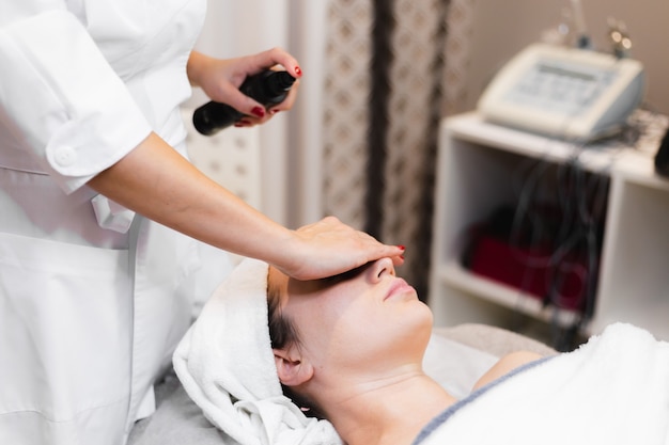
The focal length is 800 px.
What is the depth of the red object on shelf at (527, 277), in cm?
226.8
